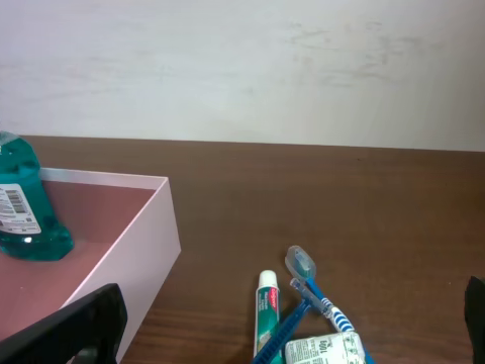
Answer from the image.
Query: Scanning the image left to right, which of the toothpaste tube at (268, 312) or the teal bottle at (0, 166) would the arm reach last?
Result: The toothpaste tube.
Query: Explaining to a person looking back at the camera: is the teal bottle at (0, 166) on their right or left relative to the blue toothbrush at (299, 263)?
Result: Right.
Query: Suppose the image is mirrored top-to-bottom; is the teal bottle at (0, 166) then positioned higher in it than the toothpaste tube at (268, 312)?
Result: No.
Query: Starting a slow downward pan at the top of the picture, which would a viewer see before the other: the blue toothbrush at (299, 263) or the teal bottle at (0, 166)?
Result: The teal bottle.
